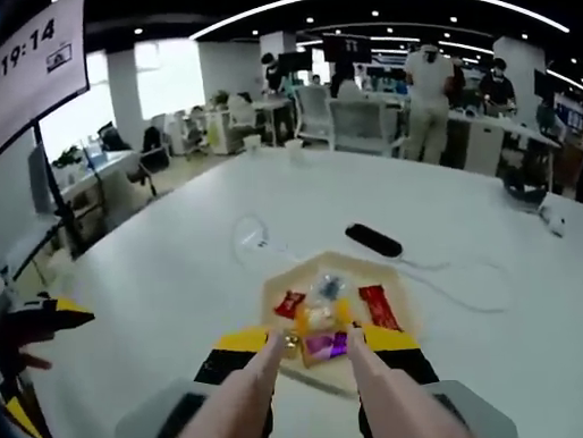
Input: Calculate the distance from the spot at (319, 128) to the spot at (287, 89).
(a) 3.492 m
(b) 2.066 m
Output: b
Input: Which object has the greater depth, the spot at (463, 98) or the spot at (208, 266)?
(a) the spot at (208, 266)
(b) the spot at (463, 98)
Output: b
Input: How far into the scene is the spot at (433, 242), counting from the camera?
(a) 0.836 m
(b) 1.719 m
(c) 0.407 m
(d) 0.198 m
Output: c
Input: Which is the closer of the two, the spot at (287, 89) or the spot at (319, 128)?
(a) the spot at (287, 89)
(b) the spot at (319, 128)
Output: b
Input: how far away is the spot at (487, 269) from the camera in this shot
(a) 0.967 m
(b) 0.553 m
(c) 1.690 m
(d) 0.316 m
Output: d
